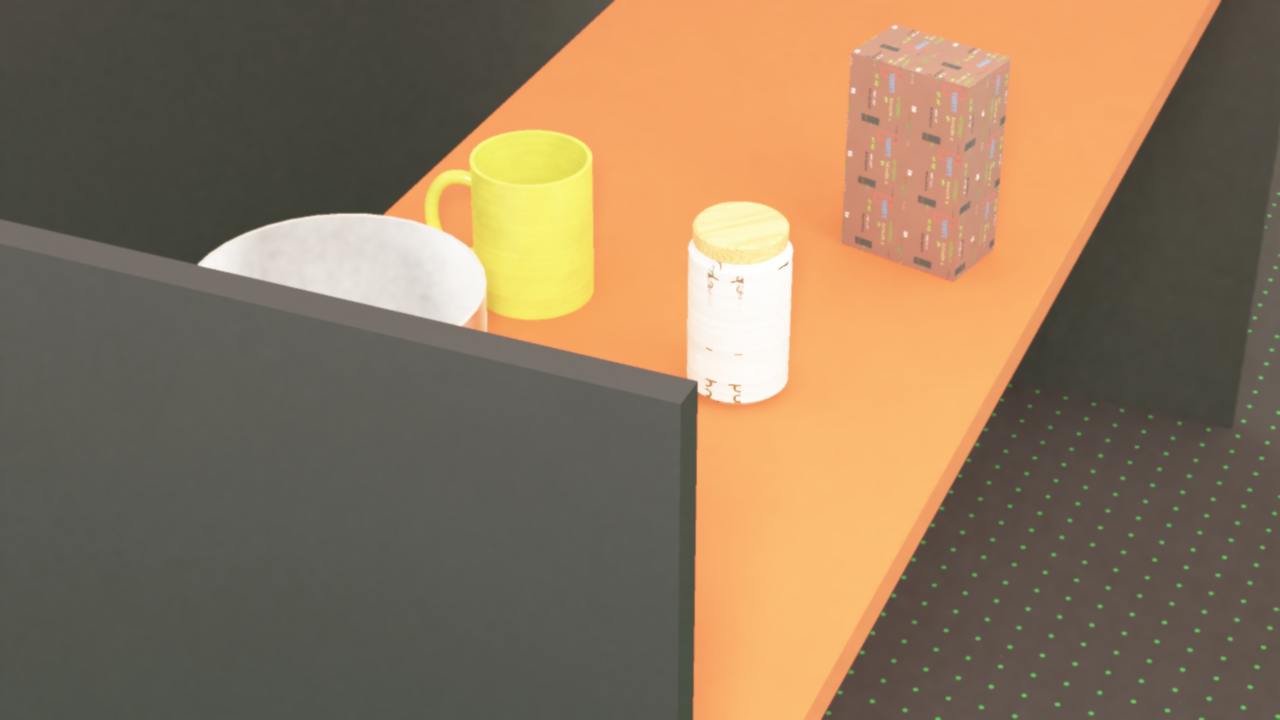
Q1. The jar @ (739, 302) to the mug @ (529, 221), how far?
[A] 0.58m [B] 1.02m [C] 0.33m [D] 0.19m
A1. [D]

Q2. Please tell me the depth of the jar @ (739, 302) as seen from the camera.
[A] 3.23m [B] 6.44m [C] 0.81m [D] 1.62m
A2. [D]

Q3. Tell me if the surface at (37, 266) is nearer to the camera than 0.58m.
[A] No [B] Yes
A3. [A]

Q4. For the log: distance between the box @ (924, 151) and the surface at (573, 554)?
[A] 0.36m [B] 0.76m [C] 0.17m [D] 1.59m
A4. [B]

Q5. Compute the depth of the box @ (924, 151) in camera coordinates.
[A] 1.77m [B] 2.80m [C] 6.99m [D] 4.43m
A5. [A]

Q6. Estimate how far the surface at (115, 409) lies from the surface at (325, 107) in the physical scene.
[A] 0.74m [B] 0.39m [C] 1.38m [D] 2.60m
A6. [C]

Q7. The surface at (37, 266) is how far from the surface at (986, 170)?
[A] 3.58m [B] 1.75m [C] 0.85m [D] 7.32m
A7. [C]

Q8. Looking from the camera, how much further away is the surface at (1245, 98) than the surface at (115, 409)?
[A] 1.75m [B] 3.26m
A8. [A]

